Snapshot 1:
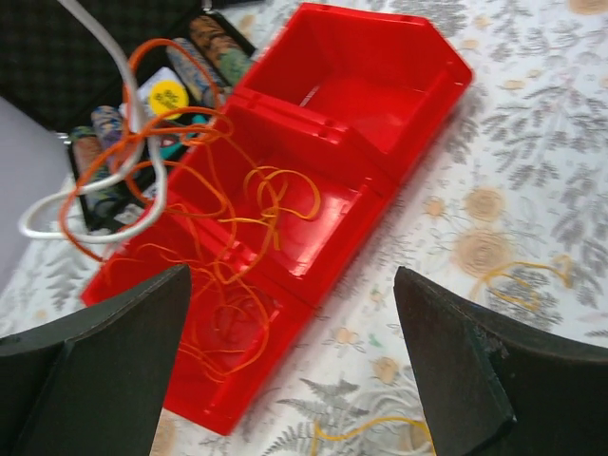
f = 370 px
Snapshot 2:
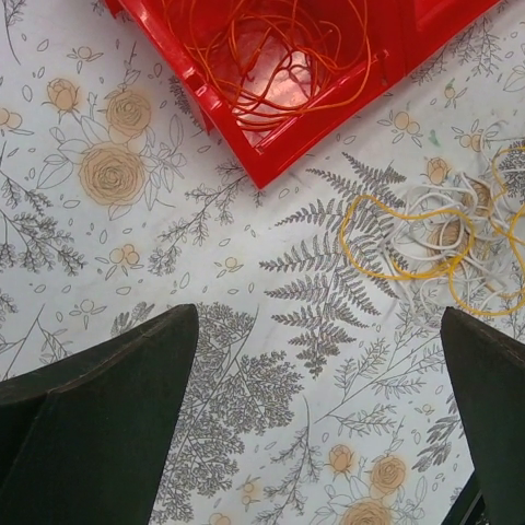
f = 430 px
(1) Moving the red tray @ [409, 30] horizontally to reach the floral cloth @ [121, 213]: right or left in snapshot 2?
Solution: left
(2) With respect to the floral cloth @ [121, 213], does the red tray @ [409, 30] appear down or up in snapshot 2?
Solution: up
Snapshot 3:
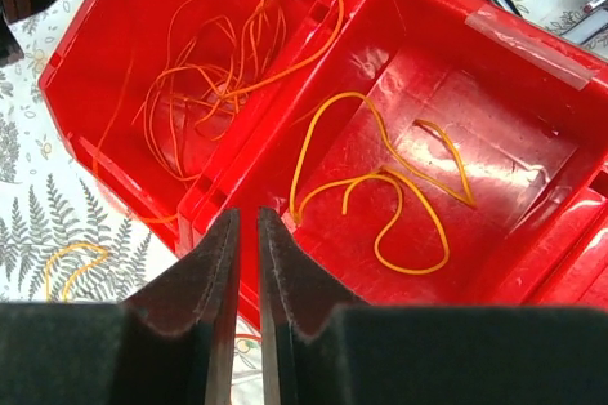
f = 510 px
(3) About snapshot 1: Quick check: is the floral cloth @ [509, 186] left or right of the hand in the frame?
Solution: right
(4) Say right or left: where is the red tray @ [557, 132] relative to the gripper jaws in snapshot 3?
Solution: right
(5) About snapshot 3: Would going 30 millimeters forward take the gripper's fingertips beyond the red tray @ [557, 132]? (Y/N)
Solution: N
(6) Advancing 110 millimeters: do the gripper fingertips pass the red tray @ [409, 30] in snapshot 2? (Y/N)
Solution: N
